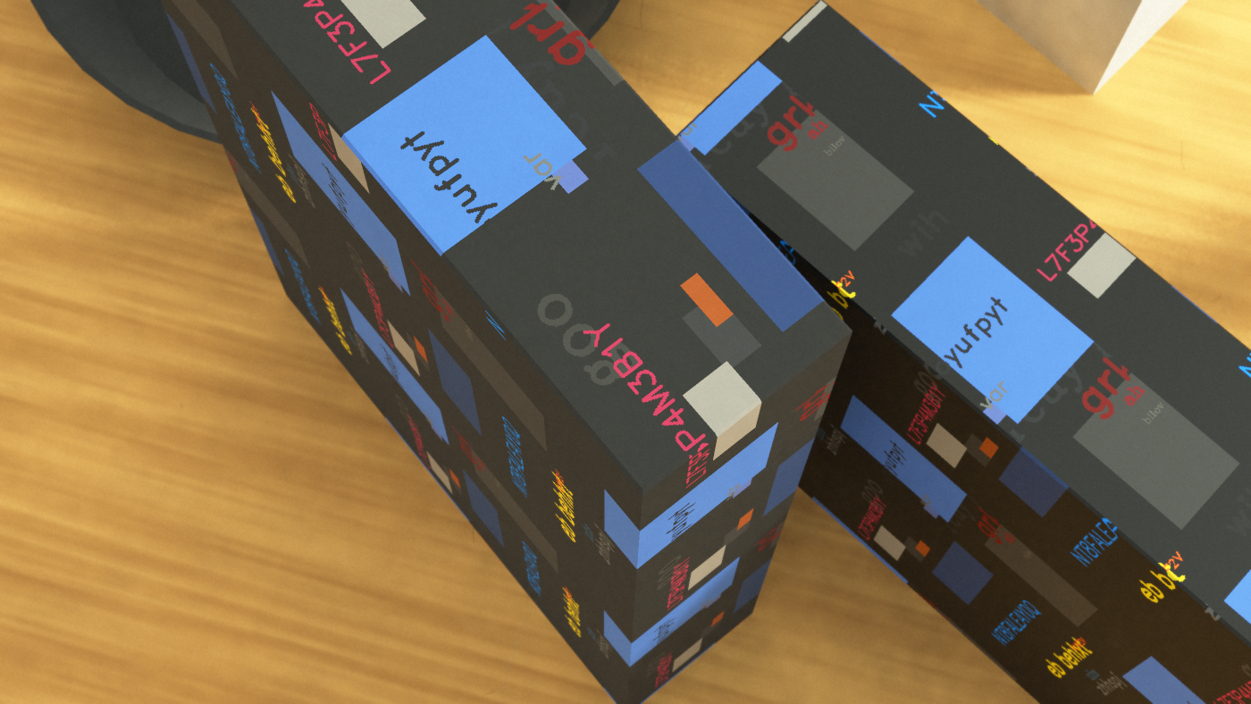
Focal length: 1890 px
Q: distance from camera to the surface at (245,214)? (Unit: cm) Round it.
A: 69 centimetres from the camera.
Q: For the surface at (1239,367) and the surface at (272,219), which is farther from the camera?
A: The surface at (272,219), by depth.
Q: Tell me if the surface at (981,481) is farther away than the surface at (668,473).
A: yes
